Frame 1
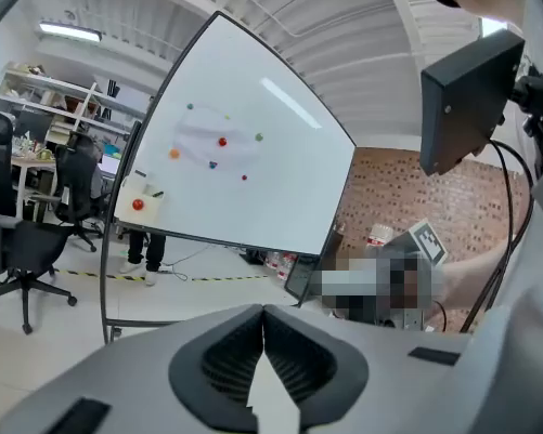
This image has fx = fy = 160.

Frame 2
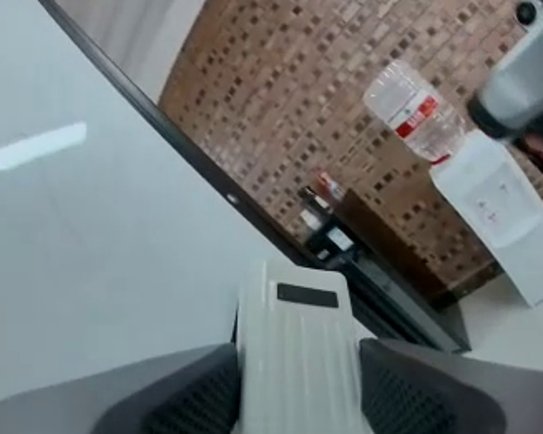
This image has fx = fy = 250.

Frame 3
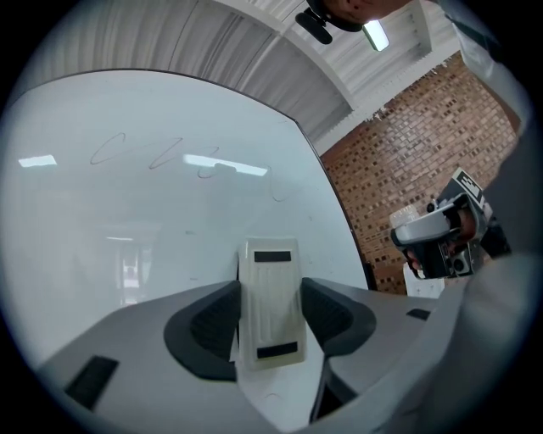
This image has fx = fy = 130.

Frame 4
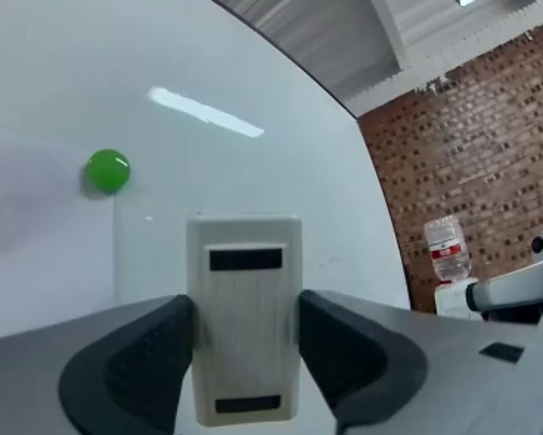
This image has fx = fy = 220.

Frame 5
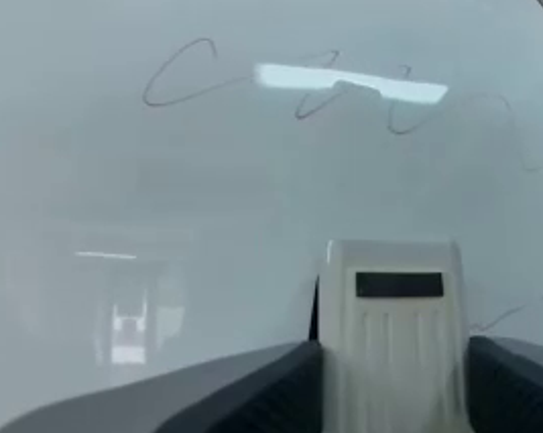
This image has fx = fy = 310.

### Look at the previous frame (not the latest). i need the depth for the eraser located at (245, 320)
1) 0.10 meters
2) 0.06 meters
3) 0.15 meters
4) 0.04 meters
1)

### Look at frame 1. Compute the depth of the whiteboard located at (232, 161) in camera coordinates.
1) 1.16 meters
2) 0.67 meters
2)

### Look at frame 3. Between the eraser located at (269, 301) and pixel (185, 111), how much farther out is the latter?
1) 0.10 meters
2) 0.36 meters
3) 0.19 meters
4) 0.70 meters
1)

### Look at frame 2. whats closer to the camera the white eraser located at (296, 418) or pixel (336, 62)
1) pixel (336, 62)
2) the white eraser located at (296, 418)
2)

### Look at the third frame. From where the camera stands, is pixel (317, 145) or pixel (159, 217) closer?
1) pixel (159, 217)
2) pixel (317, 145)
1)

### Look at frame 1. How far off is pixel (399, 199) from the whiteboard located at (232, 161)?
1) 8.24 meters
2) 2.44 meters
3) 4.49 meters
2)

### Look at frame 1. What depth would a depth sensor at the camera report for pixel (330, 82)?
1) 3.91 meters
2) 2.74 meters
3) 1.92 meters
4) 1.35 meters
3)

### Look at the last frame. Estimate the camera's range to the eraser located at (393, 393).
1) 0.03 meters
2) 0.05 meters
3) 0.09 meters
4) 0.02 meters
3)

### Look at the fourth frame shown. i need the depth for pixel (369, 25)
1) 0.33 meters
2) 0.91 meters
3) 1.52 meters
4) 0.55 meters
3)

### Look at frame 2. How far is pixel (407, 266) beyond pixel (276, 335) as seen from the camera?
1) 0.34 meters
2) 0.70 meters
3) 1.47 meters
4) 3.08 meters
3)

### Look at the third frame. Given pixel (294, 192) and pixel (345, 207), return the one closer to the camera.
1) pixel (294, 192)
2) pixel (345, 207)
1)

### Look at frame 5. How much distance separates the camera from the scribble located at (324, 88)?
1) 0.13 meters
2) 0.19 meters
2)

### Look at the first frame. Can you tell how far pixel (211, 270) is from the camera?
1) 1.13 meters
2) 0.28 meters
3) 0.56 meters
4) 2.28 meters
4)

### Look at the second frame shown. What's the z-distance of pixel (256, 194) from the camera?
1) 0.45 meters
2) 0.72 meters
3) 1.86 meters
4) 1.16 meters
3)

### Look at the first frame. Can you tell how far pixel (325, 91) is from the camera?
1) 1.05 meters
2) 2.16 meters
2)

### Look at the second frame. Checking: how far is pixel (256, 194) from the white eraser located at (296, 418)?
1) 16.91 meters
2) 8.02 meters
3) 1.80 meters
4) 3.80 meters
3)

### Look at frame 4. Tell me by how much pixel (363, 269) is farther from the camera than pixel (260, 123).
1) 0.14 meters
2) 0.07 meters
1)

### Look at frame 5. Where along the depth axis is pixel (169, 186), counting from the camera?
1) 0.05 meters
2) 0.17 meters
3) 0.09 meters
2)

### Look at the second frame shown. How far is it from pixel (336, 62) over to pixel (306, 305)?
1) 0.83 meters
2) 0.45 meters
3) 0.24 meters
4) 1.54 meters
4)

